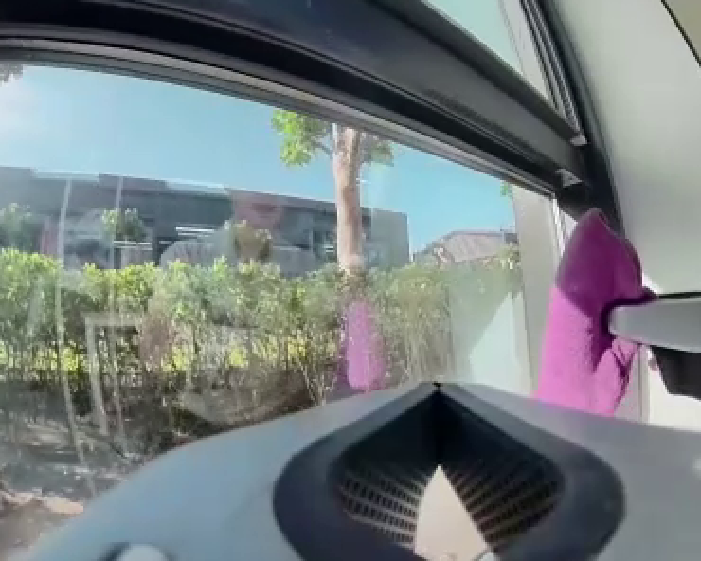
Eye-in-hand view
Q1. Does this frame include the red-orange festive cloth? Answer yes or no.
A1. no

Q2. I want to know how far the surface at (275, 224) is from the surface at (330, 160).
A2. ~9.2 cm

